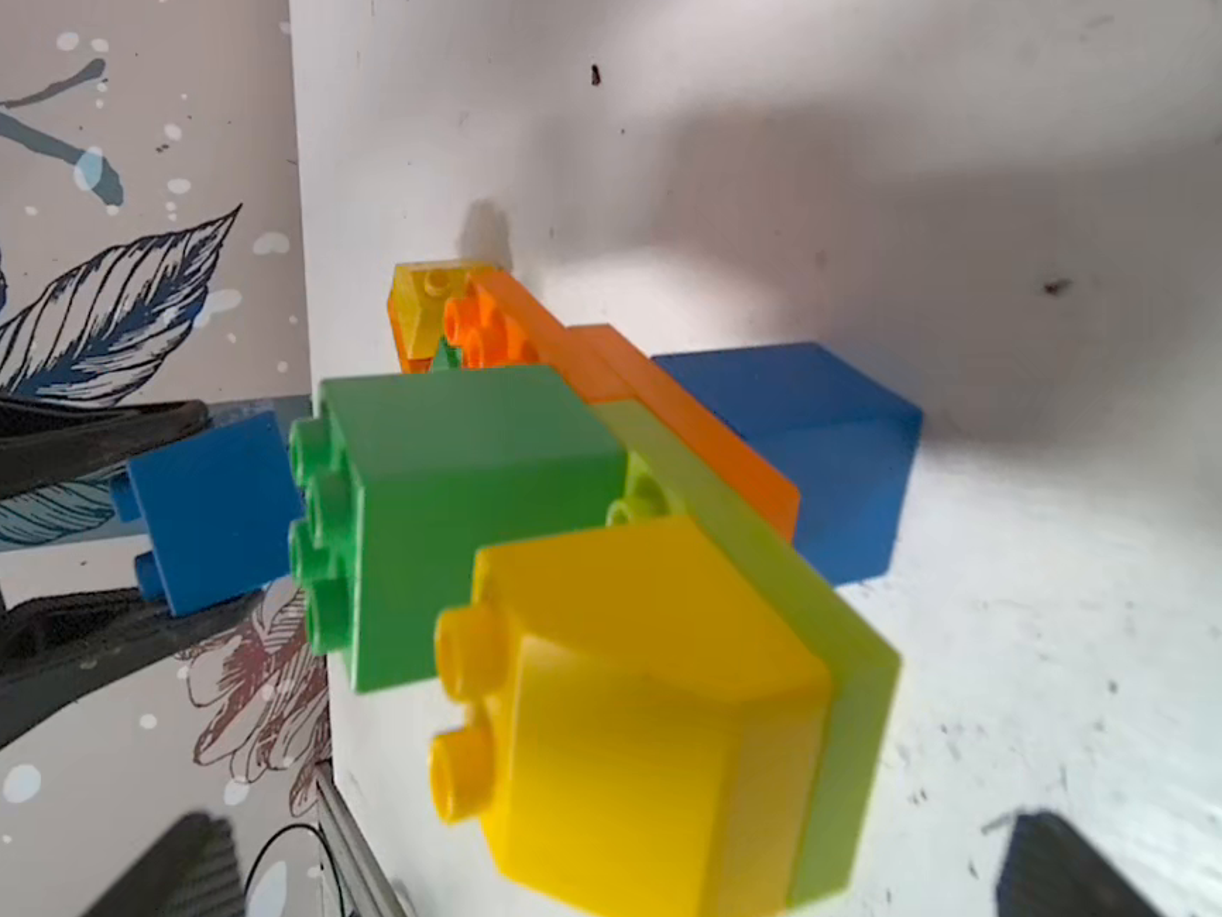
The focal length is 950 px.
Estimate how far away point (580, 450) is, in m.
0.130
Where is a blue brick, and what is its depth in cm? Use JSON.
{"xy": [205, 490], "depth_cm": 17.9}
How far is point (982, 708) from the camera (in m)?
0.154
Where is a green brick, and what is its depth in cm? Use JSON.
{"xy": [440, 460], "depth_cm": 12.6}
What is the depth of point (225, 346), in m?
0.727
